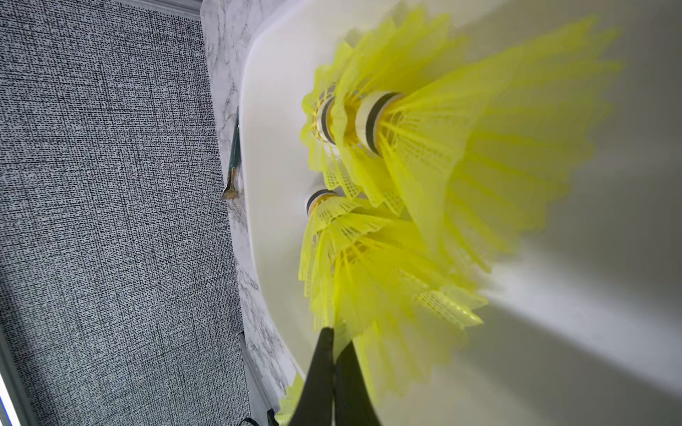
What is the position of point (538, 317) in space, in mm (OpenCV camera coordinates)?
(78, 39, 90)

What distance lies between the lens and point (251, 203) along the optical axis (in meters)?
0.172

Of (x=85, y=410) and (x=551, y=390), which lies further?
(x=85, y=410)

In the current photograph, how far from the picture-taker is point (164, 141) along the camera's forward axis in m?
0.499

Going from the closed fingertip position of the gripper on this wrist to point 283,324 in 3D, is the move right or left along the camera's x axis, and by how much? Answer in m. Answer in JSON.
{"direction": "left", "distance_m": 0.032}

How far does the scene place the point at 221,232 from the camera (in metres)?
0.590

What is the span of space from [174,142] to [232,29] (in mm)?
289

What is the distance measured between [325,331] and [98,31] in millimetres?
622

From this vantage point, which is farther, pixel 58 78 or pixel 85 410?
pixel 85 410

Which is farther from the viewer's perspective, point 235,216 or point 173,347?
point 173,347

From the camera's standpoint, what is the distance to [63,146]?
415mm

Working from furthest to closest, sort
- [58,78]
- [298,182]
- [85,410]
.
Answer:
[85,410], [58,78], [298,182]

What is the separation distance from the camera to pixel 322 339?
85mm

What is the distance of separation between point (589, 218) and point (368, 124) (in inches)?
3.02

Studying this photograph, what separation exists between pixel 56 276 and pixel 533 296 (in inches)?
26.83

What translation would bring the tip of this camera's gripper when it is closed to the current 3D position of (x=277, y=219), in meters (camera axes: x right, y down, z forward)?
(-0.043, -0.041, 0.087)

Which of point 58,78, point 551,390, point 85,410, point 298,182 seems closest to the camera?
point 551,390

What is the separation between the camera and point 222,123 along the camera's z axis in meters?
0.443

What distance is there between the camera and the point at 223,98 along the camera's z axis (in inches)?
16.01

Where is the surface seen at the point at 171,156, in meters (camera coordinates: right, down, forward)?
(-0.344, -0.101, 0.509)

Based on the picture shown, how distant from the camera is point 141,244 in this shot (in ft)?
1.649

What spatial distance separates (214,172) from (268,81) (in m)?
0.483

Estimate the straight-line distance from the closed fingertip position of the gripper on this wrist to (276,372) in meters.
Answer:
0.395

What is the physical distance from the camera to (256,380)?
0.547 meters

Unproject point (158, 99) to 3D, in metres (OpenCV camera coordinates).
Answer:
(-0.352, -0.203, 0.482)

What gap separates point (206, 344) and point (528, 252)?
725mm

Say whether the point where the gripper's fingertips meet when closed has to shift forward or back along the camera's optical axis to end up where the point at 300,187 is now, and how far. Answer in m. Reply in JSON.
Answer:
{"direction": "forward", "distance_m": 0.091}
